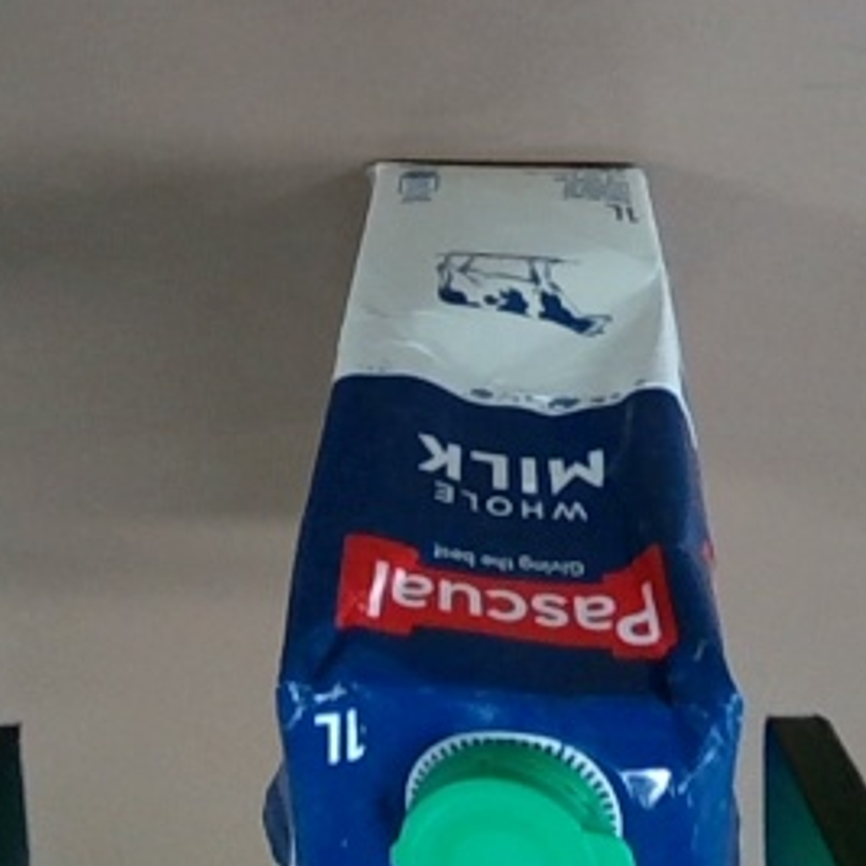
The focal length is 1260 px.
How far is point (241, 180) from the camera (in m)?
0.348
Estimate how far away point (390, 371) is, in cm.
25.3
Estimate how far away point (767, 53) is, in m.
0.334
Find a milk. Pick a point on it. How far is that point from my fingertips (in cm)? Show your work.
Where the fingertips would meet: pixel (395, 741), depth ≈ 16.4 cm
Milk: pixel (507, 669), depth ≈ 18.9 cm
Ahead = object depth − fingertip depth = 18.9 − 16.4 = 2.5 cm
Right of the fingertips ≈ 1.5 cm
Down from the fingertips ≈ -0.2 cm
Distance = √(ahead² + right² + down²) = √(2.5² + 1.5² + (-0.2)²) = 2.9 cm
